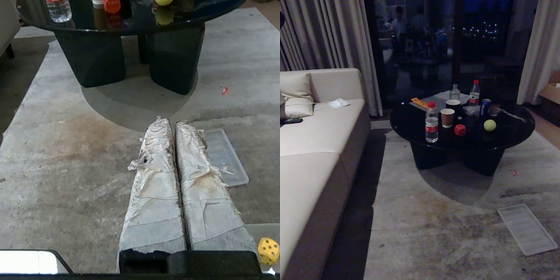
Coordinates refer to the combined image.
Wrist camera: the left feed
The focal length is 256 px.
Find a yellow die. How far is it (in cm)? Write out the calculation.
Location: (268, 251)
Edges: (265, 264), (272, 238)
Size in the image = √((272 - 265)² + (264 - 238)²) = 27 px
Real size ≈ 6.7 cm
Distance = focal length × real size / size in the image = 256 × 6.7 / 27 = 63.5 cm
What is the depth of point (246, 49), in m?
1.54
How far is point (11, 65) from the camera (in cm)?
156.2
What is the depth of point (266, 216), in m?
0.78
